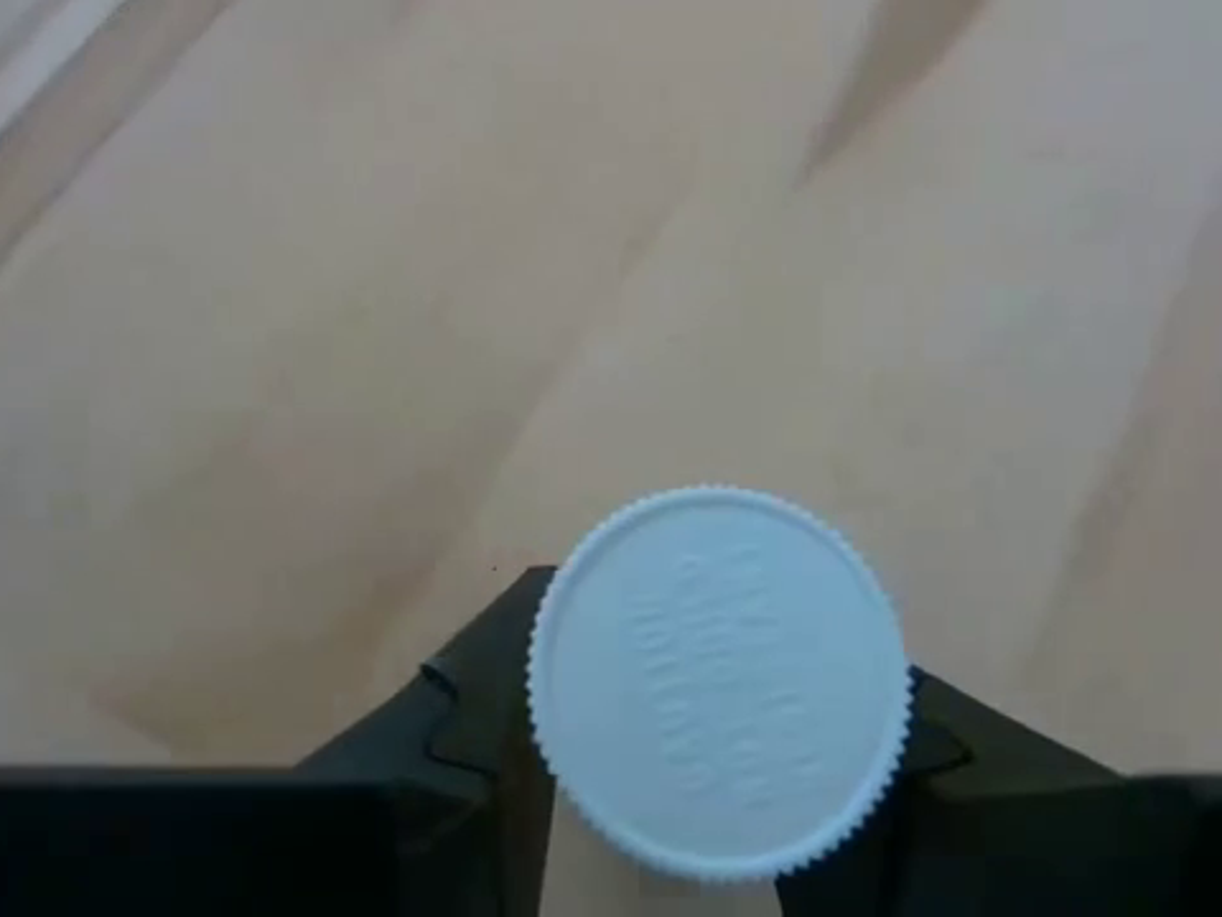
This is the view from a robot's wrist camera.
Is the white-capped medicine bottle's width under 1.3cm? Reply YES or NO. NO
